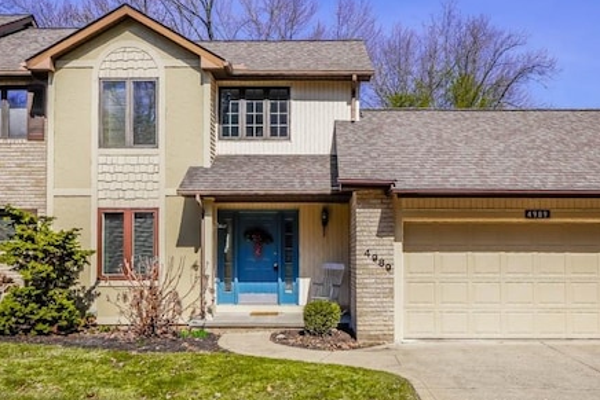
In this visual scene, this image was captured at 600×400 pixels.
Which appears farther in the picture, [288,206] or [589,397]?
[288,206]

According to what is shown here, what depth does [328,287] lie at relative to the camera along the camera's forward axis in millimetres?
12713

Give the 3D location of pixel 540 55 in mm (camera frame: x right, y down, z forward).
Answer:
(12226, -7357, 28452)

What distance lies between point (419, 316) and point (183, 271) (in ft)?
16.4

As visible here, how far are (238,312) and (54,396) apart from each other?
5938mm

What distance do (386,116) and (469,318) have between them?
545cm

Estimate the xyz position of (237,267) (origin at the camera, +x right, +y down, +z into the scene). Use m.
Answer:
(-1.39, 1.50, 13.08)

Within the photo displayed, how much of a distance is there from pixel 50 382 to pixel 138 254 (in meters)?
5.17

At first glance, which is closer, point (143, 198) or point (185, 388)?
point (185, 388)

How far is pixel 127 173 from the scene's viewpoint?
492 inches

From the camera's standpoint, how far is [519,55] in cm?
2846

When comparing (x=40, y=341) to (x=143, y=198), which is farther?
(x=143, y=198)

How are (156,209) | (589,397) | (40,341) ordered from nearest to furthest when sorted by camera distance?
(589,397) < (40,341) < (156,209)

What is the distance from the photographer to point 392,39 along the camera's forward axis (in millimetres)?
28565

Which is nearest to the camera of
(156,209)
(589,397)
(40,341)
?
(589,397)

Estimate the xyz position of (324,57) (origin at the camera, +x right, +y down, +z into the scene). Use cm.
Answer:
(60, -358, 1422)

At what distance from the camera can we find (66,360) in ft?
28.0

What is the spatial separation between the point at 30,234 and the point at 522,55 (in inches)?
985

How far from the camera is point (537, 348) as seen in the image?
9871 mm

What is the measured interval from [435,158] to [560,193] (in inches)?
95.5

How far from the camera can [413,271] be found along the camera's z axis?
34.8 ft

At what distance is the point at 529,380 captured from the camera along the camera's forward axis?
7817 mm

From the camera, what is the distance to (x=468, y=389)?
738cm
